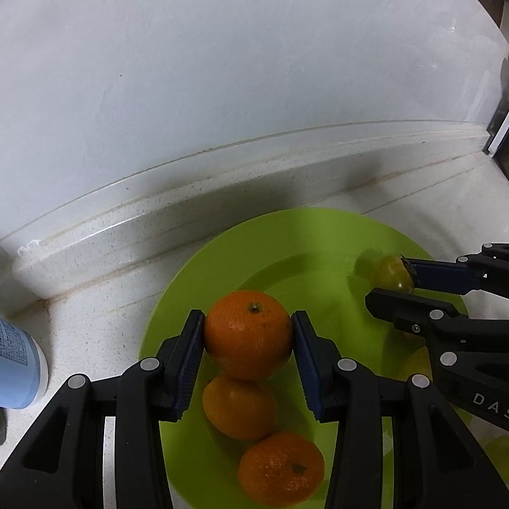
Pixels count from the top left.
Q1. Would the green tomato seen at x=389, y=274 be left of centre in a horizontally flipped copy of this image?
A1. yes

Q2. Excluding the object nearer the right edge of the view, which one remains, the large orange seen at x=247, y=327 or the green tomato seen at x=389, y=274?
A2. the large orange

